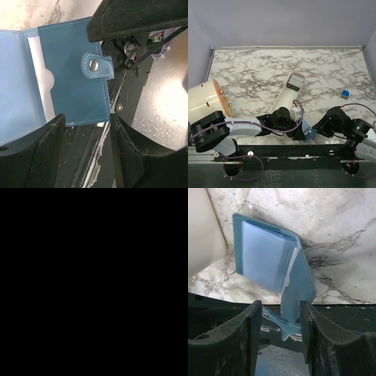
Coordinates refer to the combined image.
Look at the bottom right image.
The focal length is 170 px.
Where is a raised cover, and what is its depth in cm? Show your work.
Pixel: (296, 294)
Endpoints: (255, 219), (296, 334)
Span in the image = √((296 − 255)² + (334 − 219)²) = 122 px
Physical span ≈ 14.3 cm
Distance = focal length × physical span / span in the image = 170 × 14.3 / 122 = 19.9 cm
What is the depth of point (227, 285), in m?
0.37
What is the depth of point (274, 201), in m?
0.18
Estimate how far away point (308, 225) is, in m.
0.17
